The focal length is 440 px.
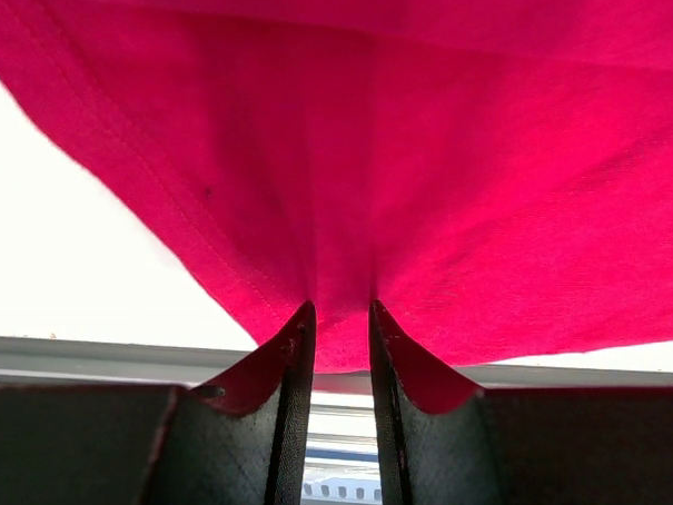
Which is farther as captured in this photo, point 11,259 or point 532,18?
point 11,259

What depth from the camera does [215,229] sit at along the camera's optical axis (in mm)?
136

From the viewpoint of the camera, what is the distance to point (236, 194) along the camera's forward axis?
0.128 m

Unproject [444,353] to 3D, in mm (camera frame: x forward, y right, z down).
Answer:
(162, 41, 38)

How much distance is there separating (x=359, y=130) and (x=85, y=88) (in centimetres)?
7.1

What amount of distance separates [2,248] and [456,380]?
165mm

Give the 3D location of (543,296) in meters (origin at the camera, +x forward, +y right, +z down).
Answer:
(0.141, 0.069, 0.014)

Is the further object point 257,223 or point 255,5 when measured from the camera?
point 257,223

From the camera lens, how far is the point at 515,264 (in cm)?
13.4

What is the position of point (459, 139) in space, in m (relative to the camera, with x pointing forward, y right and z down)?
(0.109, 0.032, -0.029)

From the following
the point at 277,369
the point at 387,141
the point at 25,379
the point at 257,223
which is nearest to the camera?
the point at 277,369

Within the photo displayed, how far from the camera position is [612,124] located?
102mm

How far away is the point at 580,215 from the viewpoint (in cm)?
12.0

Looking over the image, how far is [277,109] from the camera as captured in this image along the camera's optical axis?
10.9 centimetres

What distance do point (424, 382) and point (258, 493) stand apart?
0.110ft

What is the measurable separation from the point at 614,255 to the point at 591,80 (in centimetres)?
5.7

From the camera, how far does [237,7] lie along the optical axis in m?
0.093

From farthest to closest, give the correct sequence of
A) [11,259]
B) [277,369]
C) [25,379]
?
[25,379]
[11,259]
[277,369]

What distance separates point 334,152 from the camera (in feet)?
0.377

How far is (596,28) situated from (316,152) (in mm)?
69

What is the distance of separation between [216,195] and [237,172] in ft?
0.035

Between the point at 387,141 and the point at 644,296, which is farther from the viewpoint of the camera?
the point at 644,296

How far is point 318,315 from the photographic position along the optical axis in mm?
159
